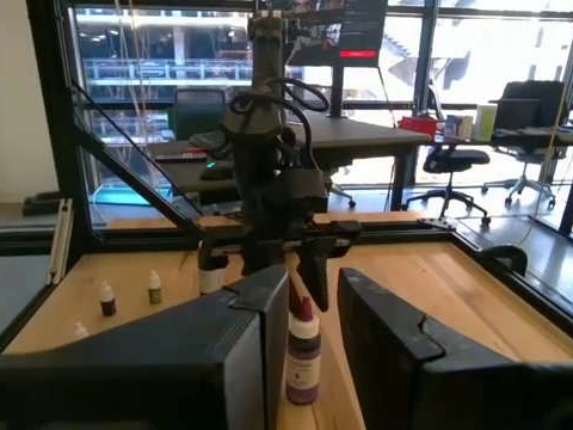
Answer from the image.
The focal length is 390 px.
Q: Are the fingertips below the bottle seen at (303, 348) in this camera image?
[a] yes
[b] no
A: b
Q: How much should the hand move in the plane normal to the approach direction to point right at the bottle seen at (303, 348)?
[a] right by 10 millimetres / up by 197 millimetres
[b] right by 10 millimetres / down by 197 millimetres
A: b
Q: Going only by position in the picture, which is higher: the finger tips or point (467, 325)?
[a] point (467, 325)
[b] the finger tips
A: b
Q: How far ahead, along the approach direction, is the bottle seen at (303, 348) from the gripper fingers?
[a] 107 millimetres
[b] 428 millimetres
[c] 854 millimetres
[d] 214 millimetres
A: d
